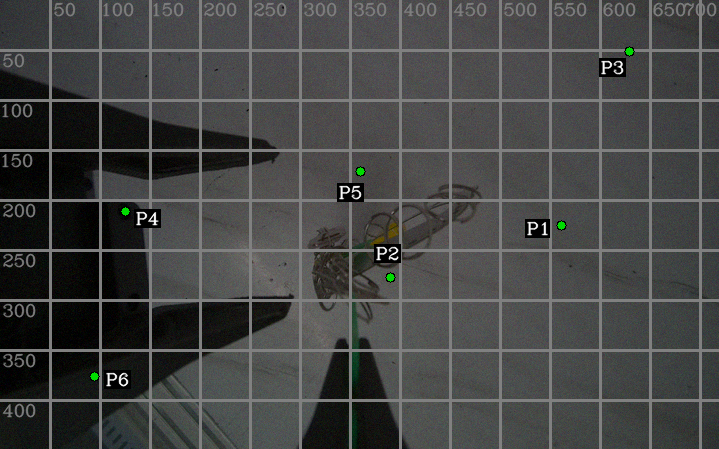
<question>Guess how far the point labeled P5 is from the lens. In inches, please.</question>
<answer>11 in.</answer>
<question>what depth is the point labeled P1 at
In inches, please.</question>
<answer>10 in.</answer>
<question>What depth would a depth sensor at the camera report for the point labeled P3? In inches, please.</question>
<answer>10 in.</answer>
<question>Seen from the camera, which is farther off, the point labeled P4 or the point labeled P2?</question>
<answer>The point labeled P2.</answer>
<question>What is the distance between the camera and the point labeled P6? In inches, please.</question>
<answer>3 in.</answer>
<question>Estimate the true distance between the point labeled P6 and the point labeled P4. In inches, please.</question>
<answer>3 in.</answer>
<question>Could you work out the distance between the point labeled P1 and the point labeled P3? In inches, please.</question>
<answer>7 in.</answer>
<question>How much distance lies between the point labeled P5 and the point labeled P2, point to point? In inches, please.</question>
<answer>5 in.</answer>
